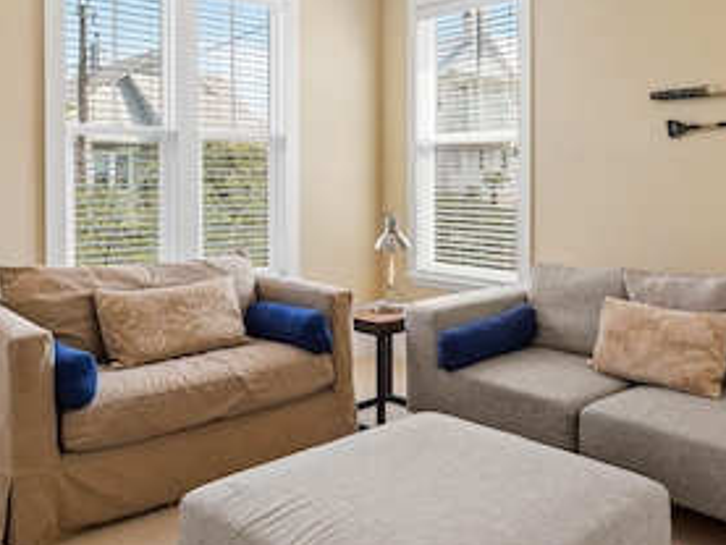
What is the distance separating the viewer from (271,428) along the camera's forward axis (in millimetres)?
3263

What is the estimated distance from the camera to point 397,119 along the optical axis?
193 inches

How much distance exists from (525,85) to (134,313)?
2367 millimetres

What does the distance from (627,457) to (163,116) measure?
9.87 feet

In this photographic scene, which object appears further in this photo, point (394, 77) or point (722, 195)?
point (394, 77)

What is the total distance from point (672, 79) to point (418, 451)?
2247 millimetres

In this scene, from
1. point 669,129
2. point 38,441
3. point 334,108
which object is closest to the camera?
point 38,441

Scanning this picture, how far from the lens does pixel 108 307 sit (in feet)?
10.7

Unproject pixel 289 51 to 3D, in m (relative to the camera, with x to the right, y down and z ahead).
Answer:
(-0.44, -1.43, 4.50)

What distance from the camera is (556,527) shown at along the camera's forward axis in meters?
1.77

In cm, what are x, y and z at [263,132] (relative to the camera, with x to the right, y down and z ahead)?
(-59, -91, 453)

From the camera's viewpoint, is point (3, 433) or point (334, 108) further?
point (334, 108)

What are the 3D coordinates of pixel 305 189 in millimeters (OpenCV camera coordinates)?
(-343, -566, 4709)

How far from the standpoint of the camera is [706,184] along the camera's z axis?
3.18m

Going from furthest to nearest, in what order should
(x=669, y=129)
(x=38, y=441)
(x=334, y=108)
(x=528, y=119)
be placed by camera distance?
1. (x=334, y=108)
2. (x=528, y=119)
3. (x=669, y=129)
4. (x=38, y=441)

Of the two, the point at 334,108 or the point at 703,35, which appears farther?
the point at 334,108

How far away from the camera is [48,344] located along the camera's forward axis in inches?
106

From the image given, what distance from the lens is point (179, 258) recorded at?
4.26 m

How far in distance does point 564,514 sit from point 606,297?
5.44 ft

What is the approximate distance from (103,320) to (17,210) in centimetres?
93

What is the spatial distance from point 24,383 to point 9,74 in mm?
1771

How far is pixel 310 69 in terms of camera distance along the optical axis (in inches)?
182

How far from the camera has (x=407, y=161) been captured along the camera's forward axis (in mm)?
4830
